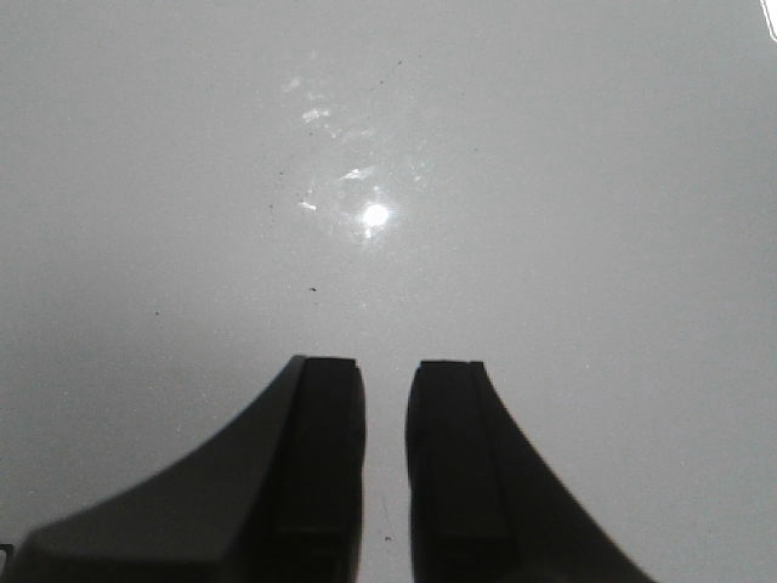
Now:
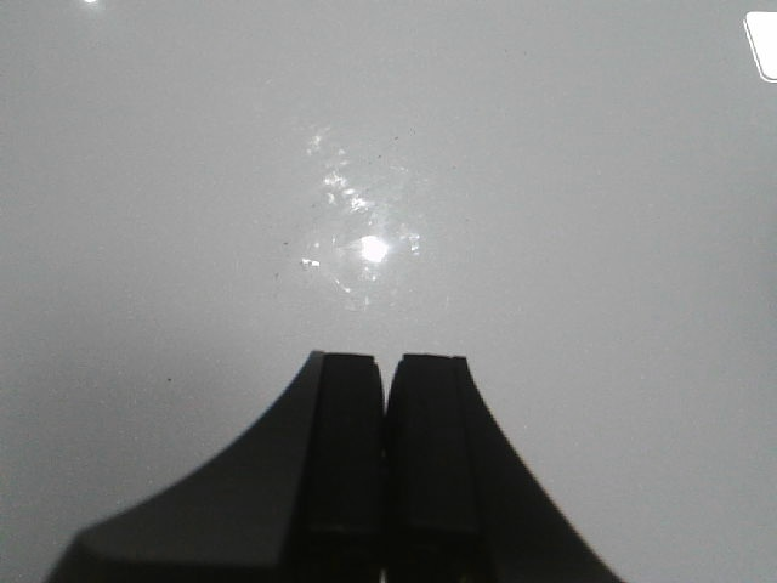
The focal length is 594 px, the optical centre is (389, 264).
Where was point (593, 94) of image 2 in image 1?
[614, 14]
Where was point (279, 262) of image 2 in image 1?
[273, 193]
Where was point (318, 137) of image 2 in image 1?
[315, 59]
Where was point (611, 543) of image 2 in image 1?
[629, 486]
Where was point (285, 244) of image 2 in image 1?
[280, 174]
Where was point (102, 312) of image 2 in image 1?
[82, 245]
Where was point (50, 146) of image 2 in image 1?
[24, 69]
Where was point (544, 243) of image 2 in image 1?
[560, 173]
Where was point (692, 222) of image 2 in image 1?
[720, 151]
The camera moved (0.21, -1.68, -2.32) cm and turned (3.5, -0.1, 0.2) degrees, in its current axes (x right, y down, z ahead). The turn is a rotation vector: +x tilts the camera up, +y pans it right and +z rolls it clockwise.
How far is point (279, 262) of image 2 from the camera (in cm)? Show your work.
Match in image 1: (273, 193)
Lens distortion: small
Without the rotation = (273, 193) rotated by (-3.5, 0.1, -0.2) degrees = (275, 230)
Disparity in y = 230 − 262 = -32 px
Pixels from centre = 230 − 264 = -34 px
Depth = (focal length × move down − pixels from centre × move ahead) ÷ disparity = (594 × (-1.68) − (-34) × (-2.32)) ÷ (-32) = (-997.92 − 78.88) ÷ (-32) = -1076.8 ÷ (-32) = 33.6 cm
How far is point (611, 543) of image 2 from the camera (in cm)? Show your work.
Match in image 1: (629, 486)
Lens distortion: small
Without the rotation = (629, 486) rotated by (-3.5, 0.1, -0.2) degrees = (637, 528)
Disparity in x = 637 − 611 = 26 px
Pixels from centre = 637 − 389 = 248 px
Depth = (focal length × move right − pixels from centre × move ahead) ÷ disparity = (594 × 0.21 − 248 × (-2.32)) ÷ 26 = (124.74 − (-575.36)) ÷ 26 = 700.1 ÷ 26 = 26.9 cm
